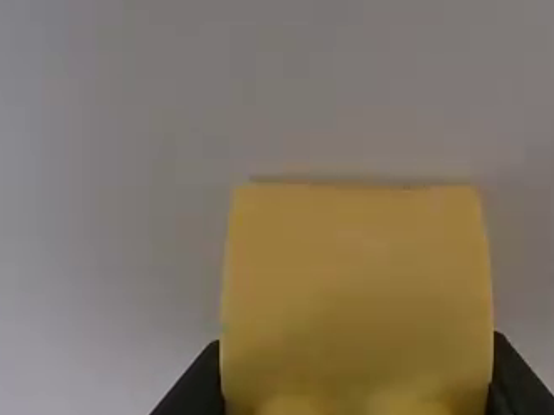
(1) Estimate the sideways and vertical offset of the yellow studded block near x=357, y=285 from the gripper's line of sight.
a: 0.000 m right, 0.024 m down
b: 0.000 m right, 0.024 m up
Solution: b
